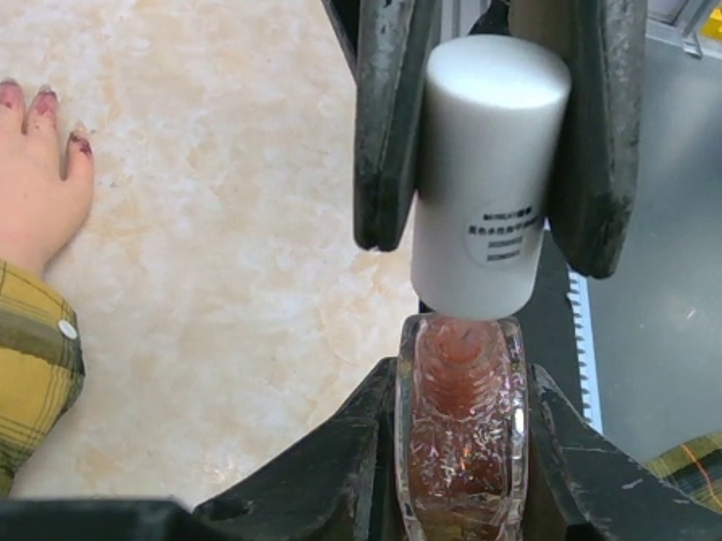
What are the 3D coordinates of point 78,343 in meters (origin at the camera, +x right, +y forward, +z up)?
(-0.154, 0.409, -0.041)

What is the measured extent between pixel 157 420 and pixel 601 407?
0.292 m

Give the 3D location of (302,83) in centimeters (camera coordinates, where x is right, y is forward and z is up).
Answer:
(-4.7, 61.1, 15.9)

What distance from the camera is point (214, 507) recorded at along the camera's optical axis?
7.7 centimetres

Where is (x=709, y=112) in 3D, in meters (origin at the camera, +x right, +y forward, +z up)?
(0.377, 0.714, 0.172)

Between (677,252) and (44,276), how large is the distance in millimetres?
484

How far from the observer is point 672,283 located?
557 millimetres

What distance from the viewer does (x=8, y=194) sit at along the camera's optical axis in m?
0.446

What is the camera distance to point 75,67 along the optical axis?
0.569 meters

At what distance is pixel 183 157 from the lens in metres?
0.538

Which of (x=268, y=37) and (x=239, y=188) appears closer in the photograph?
(x=239, y=188)

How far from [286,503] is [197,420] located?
0.363m

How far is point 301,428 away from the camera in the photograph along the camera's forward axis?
0.433 metres

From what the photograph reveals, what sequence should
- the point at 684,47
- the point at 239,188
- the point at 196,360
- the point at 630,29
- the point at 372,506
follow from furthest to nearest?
the point at 684,47 > the point at 239,188 > the point at 196,360 > the point at 372,506 > the point at 630,29

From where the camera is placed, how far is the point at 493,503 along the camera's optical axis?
106 millimetres

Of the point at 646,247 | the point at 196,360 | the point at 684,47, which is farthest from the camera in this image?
the point at 684,47

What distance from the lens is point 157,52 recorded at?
59.7cm

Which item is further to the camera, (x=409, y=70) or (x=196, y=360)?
(x=196, y=360)

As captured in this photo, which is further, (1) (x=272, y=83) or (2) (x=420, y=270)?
(1) (x=272, y=83)

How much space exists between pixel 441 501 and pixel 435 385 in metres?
0.018

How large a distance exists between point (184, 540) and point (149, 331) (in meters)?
0.429

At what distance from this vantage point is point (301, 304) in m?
0.484

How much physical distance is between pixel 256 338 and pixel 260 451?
0.250ft
